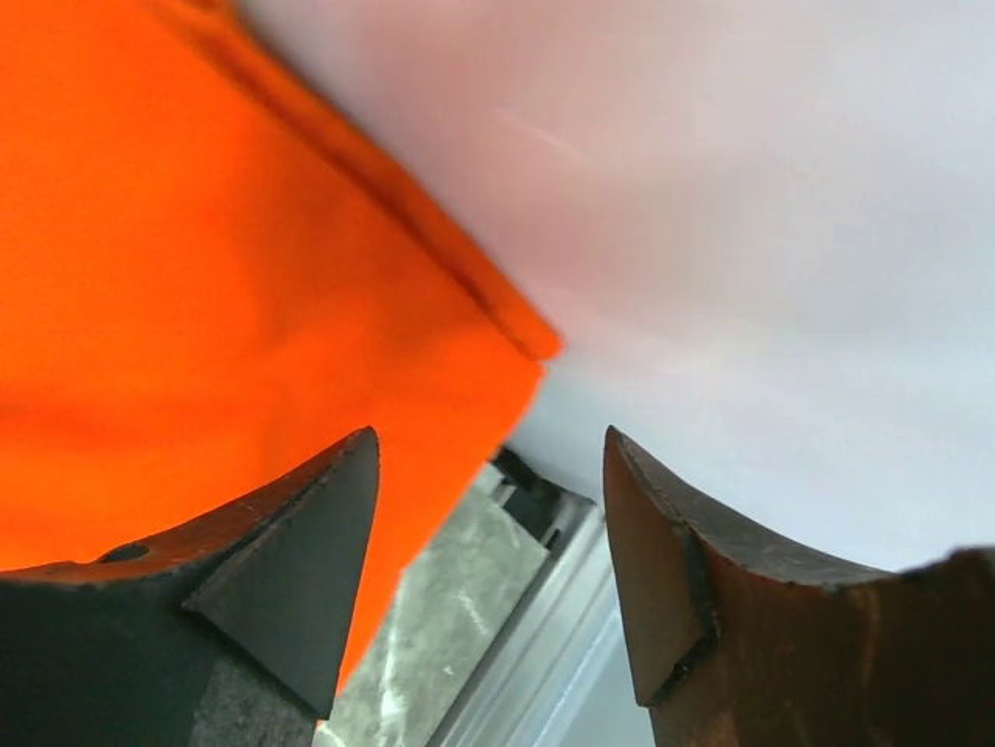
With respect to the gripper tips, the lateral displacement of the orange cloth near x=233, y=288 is 7 cm to the left.
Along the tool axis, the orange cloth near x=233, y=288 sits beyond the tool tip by 4 cm.
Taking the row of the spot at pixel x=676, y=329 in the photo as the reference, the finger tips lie below it.
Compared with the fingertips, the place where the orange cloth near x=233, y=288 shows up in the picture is higher.
